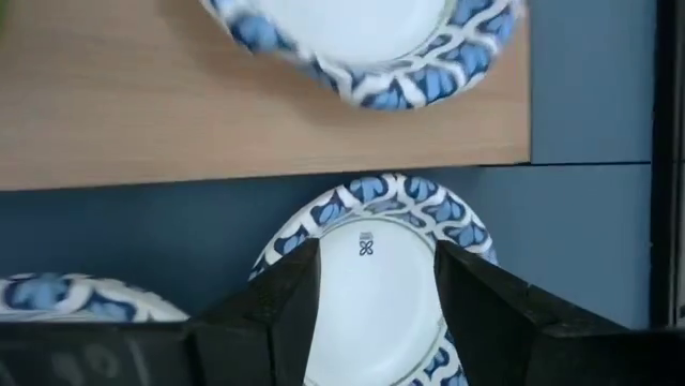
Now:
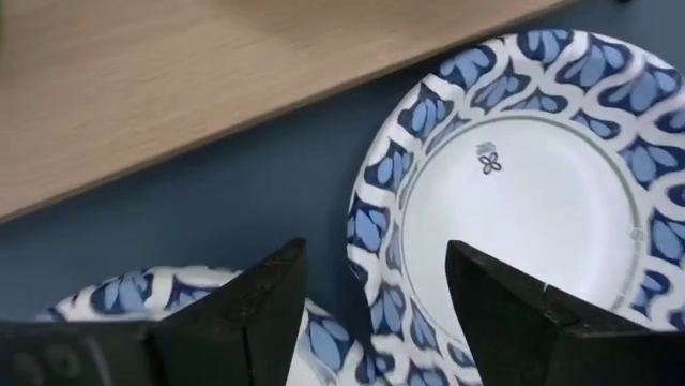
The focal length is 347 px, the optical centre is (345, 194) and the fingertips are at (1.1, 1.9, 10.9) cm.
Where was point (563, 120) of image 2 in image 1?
[421, 233]
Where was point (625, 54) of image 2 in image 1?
[462, 211]
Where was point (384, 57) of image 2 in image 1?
[313, 166]
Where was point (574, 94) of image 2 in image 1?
[430, 222]
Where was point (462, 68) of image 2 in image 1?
[365, 189]
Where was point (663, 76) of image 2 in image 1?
[477, 231]
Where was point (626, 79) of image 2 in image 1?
[459, 226]
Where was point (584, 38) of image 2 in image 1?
[443, 193]
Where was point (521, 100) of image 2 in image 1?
[398, 213]
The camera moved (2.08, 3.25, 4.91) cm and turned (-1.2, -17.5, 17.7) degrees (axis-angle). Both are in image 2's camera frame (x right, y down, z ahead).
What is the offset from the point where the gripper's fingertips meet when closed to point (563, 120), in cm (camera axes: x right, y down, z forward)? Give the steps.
Same point in image 1: (421, 233)
Lens distortion: small
With the camera's turn undone = (421, 233) rotated by (1.2, 17.5, -17.7) degrees = (551, 184)
Disparity in y = 184 - 120 = 64 px
Pixels from centre = 184 - 194 = -10 px
Depth = (focal length * move down - pixels from centre * move ahead) / disparity = (347 * 3.25 - (-10) * 4.91) / 64 = (1127.75 - (-49.1)) / 64 = 1176.85 / 64 = 18.4 cm
Right of the camera ~ 11.7 cm
Down from the camera ~ -4.0 cm
From the fingertips = (right, down, depth) - fingertips = (11.7, -4.0, 18.4) - (1.1, 1.9, 10.9) = (10.6, -5.9, 7.5) cm
Between the fingers? no
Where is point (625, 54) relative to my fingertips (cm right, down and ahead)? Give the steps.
Same point in image 1: (462, 211)
Lens distortion: small
With the camera's turn undone = (462, 211) rotated by (1.2, 17.5, -17.7) degrees = (595, 145)
Disparity in y = 145 - 54 = 91 px
Pixels from centre = 145 - 194 = -49 px
Depth = (focal length * move down - pixels from centre * move ahead) / disparity = (347 * 3.25 - (-49) * 4.91) / 91 = (1127.75 - (-240.59)) / 91 = 1368.34 / 91 = 15.0 cm
Right of the camera ~ 12.3 cm
Down from the camera ~ -6.2 cm
From the fingertips = (right, down, depth) - fingertips = (12.3, -6.2, 15.0) - (1.1, 1.9, 10.9) = (11.2, -8.1, 4.1) cm
Between the fingers? no
